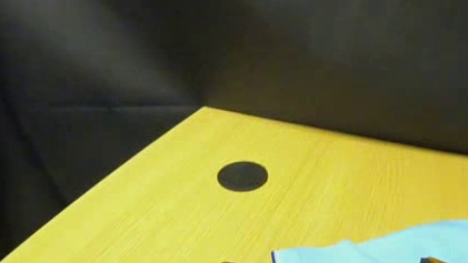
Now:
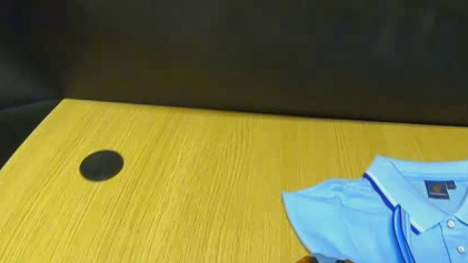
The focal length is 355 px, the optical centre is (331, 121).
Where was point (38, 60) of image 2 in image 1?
[184, 61]
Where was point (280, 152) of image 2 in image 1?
[440, 185]
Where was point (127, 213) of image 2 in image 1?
[268, 227]
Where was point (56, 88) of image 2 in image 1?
[195, 94]
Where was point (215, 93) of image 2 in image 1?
[375, 117]
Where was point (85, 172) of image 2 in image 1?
[222, 180]
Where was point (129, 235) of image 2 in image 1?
[264, 251]
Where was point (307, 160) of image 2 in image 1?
[467, 195]
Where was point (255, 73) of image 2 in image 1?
[421, 99]
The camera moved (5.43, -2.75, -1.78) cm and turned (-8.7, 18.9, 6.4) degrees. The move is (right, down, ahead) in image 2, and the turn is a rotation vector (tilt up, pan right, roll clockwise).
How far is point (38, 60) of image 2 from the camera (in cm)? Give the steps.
Match in image 1: (184, 61)
Lens distortion: too large to triangulate
Depth ≈ 34.3 cm
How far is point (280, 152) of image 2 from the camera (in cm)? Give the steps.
Match in image 1: (440, 185)
Lens distortion: too large to triangulate
Depth ≈ 40.3 cm
